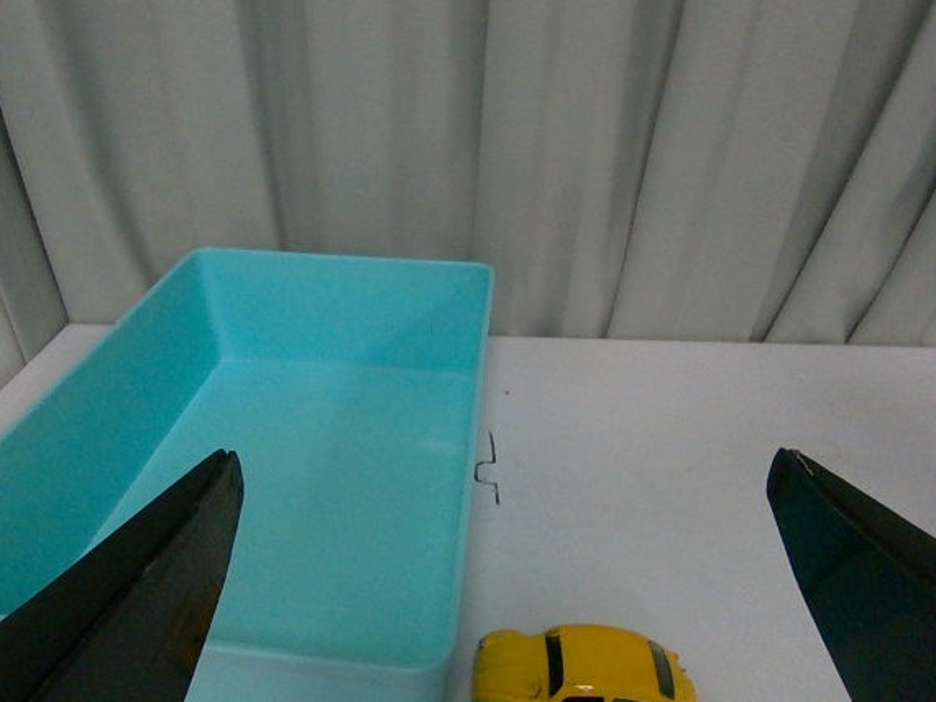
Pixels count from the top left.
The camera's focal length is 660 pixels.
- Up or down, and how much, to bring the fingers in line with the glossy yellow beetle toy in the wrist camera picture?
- 8.6 inches down
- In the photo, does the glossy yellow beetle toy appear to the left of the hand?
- No
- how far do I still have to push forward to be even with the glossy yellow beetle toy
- 4.0 inches
